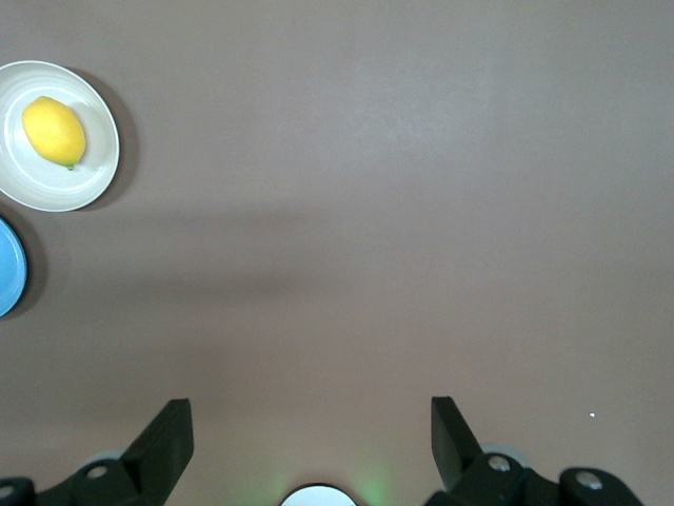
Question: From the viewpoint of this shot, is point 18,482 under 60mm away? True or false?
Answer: false

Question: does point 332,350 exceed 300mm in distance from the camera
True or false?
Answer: true

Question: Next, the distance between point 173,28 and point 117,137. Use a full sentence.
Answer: The actual distance between point 173,28 and point 117,137 is close to 166mm.

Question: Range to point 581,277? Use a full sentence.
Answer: From where the picture was taken, point 581,277 is about 642mm away.

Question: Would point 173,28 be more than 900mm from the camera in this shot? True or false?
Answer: false

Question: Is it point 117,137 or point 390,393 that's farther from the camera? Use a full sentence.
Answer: Comparing point 117,137 with point 390,393, the object at greater depth is point 390,393.

